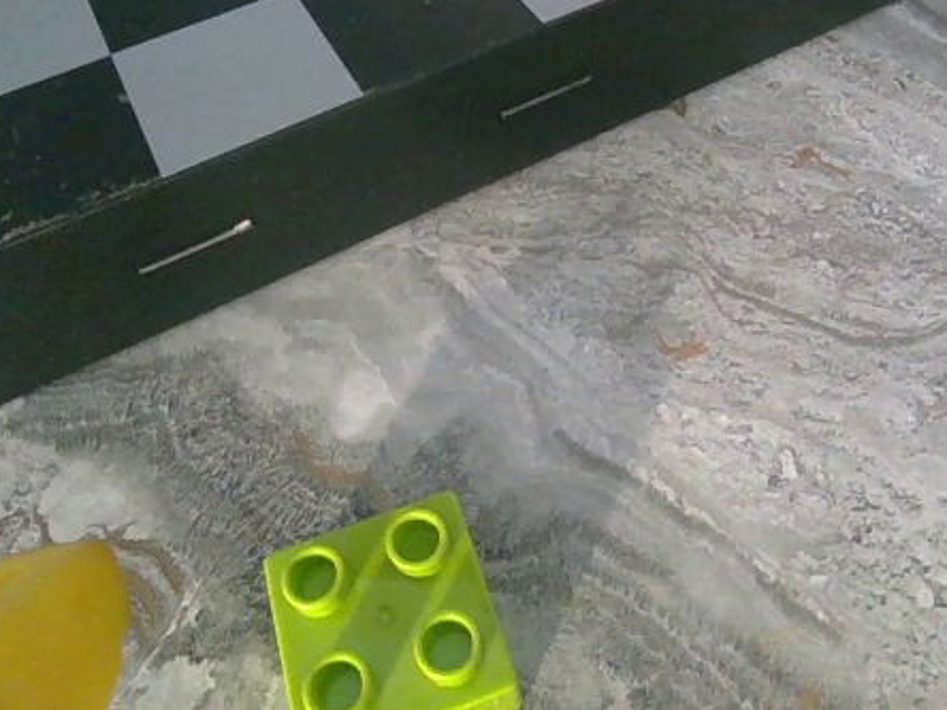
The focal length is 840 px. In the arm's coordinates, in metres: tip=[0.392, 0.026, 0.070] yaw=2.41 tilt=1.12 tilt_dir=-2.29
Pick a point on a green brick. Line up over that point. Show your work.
Green brick: at (397, 664)
Where the gripper would land: (542, 693)
Offset right in the image ≈ -0.020 m
Offset up in the image ≈ 0.000 m
Image right, in the arm's axes = (cos(yaw), sin(yaw)) = (cos(2.41), sin(2.41)) = (-0.744, 0.668)
Image up, in the arm's axes = (-sin(yaw), cos(yaw)) = (-0.668, -0.744)
Move = offset right · image right + offset up · image up = -0.020 · (-0.744, 0.668) + 0.000 · (-0.668, -0.744) = (0.015, -0.013) m
Goal = tip + move = (0.392, 0.026) + (0.015, -0.013) = (0.407, 0.013) m
Length of the move = √(0.015² + (-0.013)²) = 0.01985 m
Already lined up (within 0.02 m)? 0.01985 < 0.02, so yes
